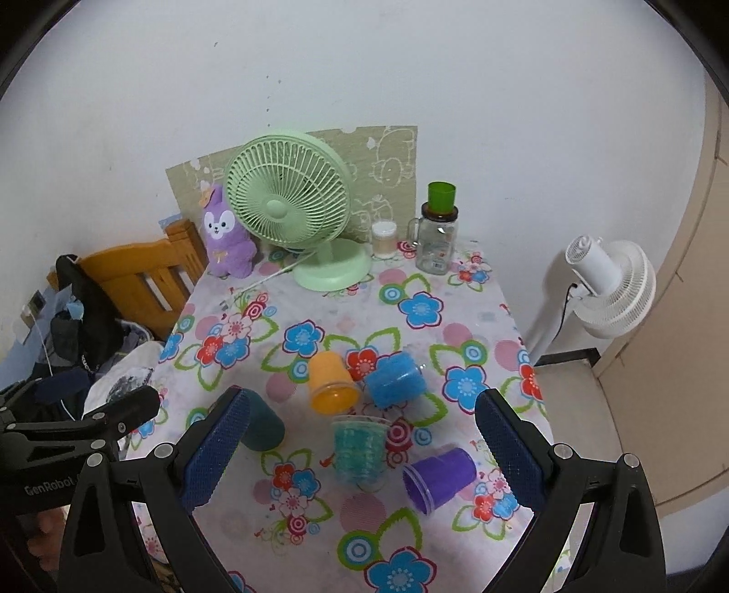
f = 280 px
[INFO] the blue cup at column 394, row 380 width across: 7.4 cm
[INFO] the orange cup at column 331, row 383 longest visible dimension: 9.5 cm
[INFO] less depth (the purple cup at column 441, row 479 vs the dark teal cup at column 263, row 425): the purple cup
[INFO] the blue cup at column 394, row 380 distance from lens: 35.9 cm
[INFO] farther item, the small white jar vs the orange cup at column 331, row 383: the small white jar
